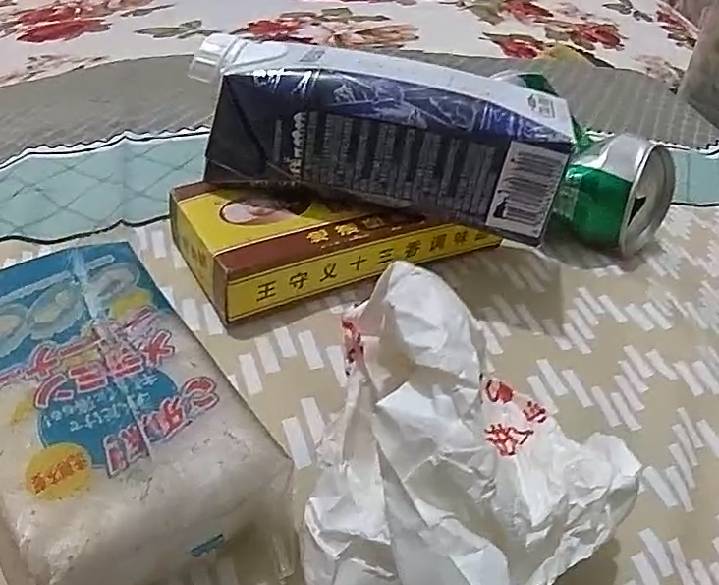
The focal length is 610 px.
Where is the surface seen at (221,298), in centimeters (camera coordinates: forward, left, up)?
(19.0, 4.4, -0.1)

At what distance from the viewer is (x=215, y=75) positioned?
0.640 feet

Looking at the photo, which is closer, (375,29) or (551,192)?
(551,192)

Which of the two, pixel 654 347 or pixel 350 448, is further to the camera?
pixel 654 347

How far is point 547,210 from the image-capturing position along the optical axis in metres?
0.20

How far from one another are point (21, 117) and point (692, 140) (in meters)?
0.48

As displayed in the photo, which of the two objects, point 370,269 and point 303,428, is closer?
point 303,428

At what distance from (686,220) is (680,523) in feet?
0.71

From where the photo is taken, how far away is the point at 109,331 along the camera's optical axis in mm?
142

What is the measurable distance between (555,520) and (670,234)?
0.24 metres

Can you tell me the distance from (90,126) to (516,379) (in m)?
0.27

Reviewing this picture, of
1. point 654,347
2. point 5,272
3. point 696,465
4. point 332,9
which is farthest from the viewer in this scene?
point 332,9

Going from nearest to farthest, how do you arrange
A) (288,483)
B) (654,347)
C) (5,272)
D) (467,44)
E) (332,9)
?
1. (288,483)
2. (5,272)
3. (654,347)
4. (467,44)
5. (332,9)

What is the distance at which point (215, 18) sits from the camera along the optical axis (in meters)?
0.72

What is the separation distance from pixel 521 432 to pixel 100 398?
0.10 meters

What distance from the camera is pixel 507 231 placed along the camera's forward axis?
20.3cm

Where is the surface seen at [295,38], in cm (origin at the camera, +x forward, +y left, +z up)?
(65.1, 8.1, 29.4)

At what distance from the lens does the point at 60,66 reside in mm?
586

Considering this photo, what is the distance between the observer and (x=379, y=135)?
190 millimetres

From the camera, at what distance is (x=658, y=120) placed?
1.468ft

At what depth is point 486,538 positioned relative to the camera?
10.7 cm

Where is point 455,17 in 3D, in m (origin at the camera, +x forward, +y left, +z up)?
(0.795, -0.117, 0.400)

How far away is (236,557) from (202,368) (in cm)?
4.7
